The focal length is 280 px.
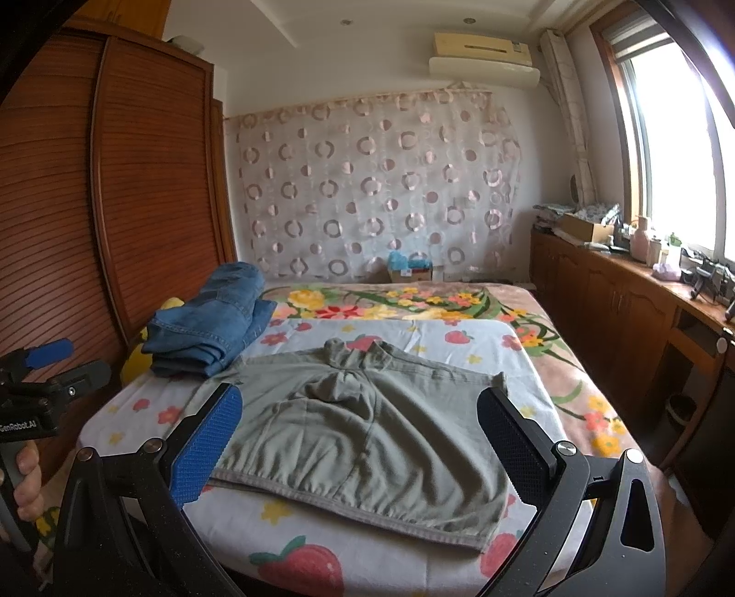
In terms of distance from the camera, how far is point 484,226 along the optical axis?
1.941m

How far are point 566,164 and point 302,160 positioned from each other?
85.04 inches

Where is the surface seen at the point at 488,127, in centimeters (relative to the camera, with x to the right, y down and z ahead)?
(95.7, -132.5, 166.1)

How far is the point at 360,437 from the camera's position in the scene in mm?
281

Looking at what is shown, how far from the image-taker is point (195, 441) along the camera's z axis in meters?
0.068

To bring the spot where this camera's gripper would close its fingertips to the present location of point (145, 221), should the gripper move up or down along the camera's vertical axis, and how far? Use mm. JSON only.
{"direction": "up", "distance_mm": 351}

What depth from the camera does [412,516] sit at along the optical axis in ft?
0.618

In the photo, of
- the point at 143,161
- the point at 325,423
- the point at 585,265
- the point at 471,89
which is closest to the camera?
the point at 325,423

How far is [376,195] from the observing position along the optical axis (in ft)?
6.614

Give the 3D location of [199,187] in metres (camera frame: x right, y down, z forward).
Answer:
(-0.768, -0.562, 1.112)

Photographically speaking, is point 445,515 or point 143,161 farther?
point 143,161

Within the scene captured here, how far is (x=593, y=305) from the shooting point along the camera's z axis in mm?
1168

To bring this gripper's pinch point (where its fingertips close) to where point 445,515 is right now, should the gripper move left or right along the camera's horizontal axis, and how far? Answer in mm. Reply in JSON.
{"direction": "right", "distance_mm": 72}

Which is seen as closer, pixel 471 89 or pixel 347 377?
pixel 347 377

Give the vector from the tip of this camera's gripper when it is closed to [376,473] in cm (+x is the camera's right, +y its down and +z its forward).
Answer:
(1.4, 12.6, 10.9)

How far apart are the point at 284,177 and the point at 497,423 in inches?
90.68

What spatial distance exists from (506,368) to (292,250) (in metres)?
2.111

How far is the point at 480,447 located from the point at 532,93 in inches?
99.99

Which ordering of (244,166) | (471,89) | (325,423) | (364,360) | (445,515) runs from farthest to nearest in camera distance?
(244,166)
(471,89)
(364,360)
(325,423)
(445,515)

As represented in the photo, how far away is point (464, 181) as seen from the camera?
1855 mm

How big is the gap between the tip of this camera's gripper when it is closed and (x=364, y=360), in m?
0.296

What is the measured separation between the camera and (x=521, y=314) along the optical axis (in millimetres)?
1106

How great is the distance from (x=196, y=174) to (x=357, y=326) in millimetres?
1147

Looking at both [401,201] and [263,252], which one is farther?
[263,252]

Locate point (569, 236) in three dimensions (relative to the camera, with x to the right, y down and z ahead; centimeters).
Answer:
(133.7, -43.4, 140.7)

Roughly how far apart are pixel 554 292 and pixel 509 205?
29.15 inches

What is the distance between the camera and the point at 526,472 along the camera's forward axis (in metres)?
0.063
